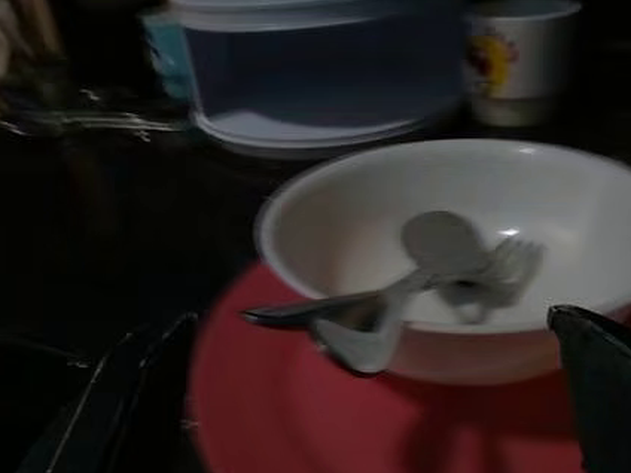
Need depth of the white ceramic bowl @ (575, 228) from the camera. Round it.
25 centimeters
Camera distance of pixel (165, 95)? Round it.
62 centimeters
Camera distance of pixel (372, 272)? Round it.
27 centimeters
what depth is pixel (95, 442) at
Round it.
7 centimeters
